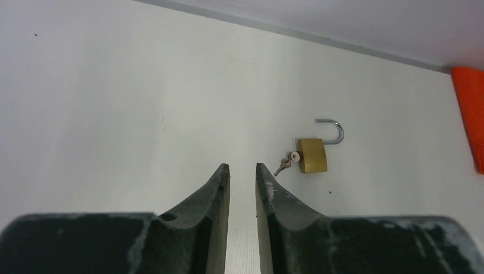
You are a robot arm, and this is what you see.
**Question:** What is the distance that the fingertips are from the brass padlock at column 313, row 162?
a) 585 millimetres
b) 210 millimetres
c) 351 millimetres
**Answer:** c

